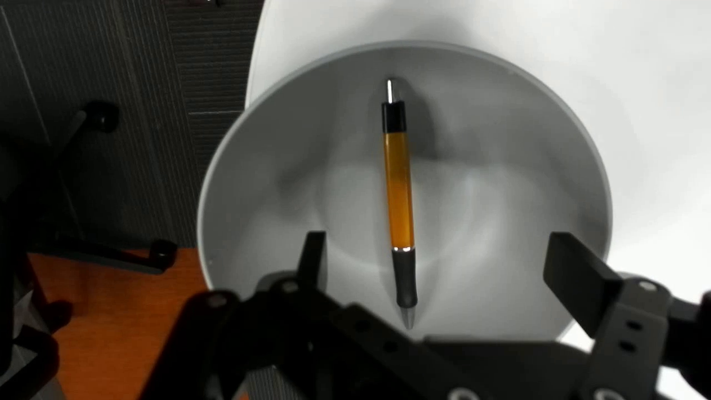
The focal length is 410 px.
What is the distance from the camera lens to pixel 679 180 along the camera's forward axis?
227mm

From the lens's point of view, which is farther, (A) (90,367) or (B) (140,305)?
(A) (90,367)

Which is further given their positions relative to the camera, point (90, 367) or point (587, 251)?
point (90, 367)

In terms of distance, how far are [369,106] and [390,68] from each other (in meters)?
0.034

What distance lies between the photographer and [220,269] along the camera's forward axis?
0.590 feet

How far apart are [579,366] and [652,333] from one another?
1.9cm

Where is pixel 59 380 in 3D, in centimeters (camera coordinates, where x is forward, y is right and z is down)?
(130.7, -95.7, 57.5)

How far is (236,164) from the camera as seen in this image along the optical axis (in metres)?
0.166

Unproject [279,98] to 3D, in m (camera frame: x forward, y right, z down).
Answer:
(0.152, -0.029, -0.038)

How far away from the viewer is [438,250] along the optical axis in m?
0.237

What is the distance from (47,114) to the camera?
966 millimetres

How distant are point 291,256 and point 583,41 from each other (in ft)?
0.595

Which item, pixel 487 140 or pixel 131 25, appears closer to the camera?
pixel 487 140

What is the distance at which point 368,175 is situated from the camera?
0.223 meters

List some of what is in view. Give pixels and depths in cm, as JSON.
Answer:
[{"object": "pen", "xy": [399, 189], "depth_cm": 20.0}, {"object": "bowl", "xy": [516, 194], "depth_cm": 21.2}]

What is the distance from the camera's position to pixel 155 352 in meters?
1.240

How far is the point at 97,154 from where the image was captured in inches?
39.38

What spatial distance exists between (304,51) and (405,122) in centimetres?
6.2
